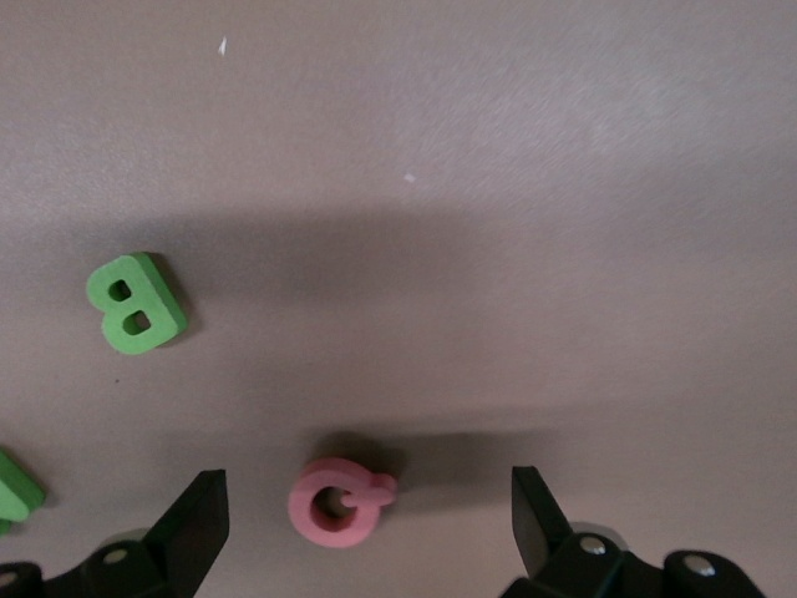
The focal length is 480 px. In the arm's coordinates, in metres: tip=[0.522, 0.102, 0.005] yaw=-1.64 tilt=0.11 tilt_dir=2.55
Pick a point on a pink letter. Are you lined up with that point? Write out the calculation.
Pink letter: at (330, 505)
Going straight down, the gripper lands at: (373, 457)
Gap right in the image ≈ -0.017 m
Gap up in the image ≈ -0.020 m
Image right, in the arm's axes = (cos(yaw), sin(yaw)) = (cos(-1.64), sin(-1.64)) = (-0.069, -0.998)
Image up, in the arm's axes = (-sin(yaw), cos(yaw)) = (0.998, -0.069)
Move = gap right * image right + gap up * image up = -0.017 * (-0.069, -0.998) + (-0.020) * (0.998, -0.069) = (-0.019, 0.018) m
Target = tip + move = (0.522, 0.102) + (-0.019, 0.018) = (0.503, 0.120) m
Length of the move = sqrt((-0.019)^2 + 0.018^2) = 0.026 m
Lined up (within 0.02 m)? 0.026 >= 0.02, so no
